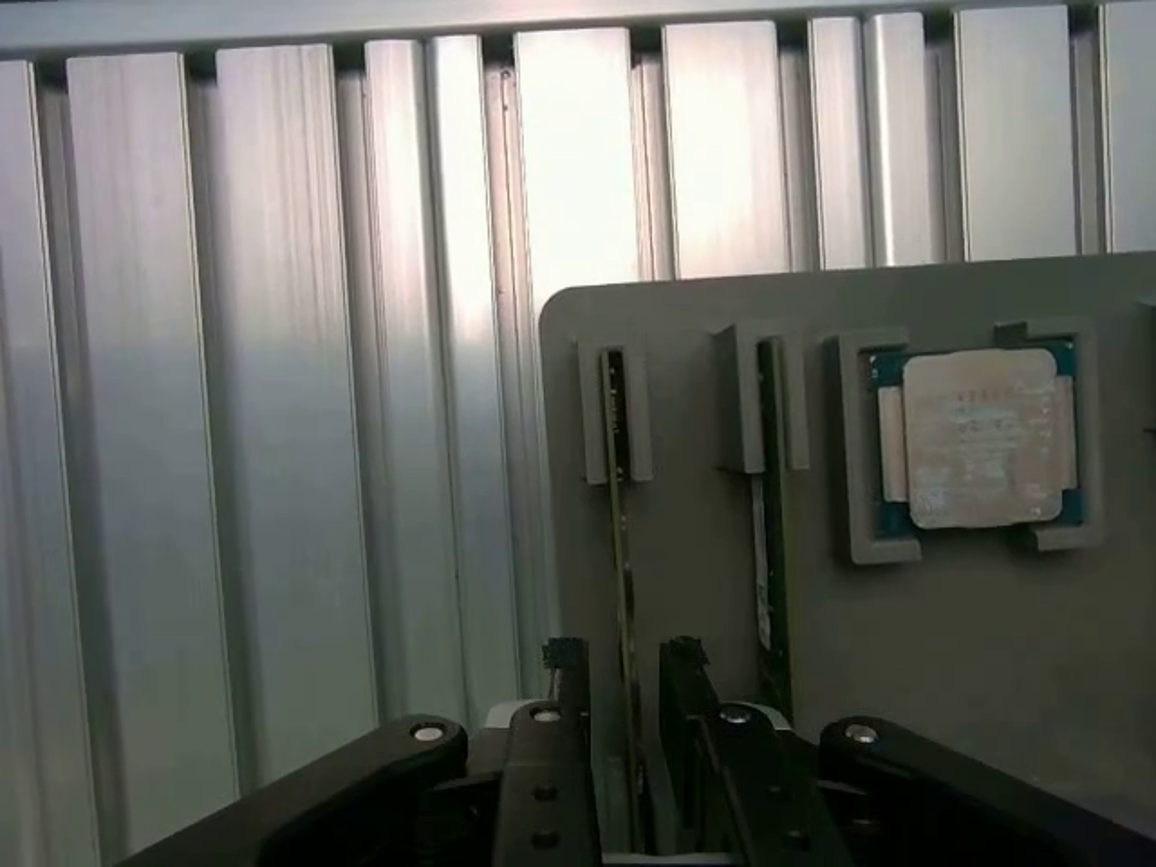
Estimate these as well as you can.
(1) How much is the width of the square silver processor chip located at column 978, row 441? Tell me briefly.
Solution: Around 41 millimetres, I'd say.
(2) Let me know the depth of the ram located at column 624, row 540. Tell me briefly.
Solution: It's about 178 millimetres away.
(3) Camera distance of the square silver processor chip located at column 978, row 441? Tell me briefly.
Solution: Somewhere near 173 millimetres.
